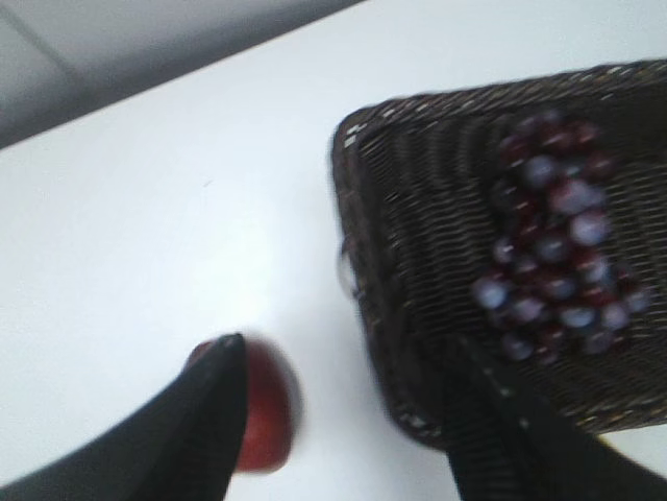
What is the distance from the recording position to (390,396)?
0.267 meters

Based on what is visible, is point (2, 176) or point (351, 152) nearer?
point (351, 152)

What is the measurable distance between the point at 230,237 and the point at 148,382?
0.113 m

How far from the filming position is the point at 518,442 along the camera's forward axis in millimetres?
77

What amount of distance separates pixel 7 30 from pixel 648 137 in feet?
1.439

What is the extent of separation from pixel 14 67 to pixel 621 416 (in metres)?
0.450

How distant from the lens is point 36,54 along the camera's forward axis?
37.3 centimetres

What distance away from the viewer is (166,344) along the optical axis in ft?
1.172

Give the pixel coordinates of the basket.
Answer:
(391,303)

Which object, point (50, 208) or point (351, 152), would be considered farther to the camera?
point (50, 208)

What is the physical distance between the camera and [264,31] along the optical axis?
42.4 centimetres

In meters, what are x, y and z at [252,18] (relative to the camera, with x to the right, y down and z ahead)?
(-0.067, -0.173, 0.409)

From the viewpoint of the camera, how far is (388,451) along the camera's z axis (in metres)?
0.343

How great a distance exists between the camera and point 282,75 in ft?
1.269

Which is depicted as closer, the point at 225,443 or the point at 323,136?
the point at 225,443

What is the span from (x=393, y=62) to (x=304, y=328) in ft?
0.684

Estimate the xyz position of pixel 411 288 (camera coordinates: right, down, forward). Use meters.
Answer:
(0.053, 0.037, 0.362)

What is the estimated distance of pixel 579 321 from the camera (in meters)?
0.328
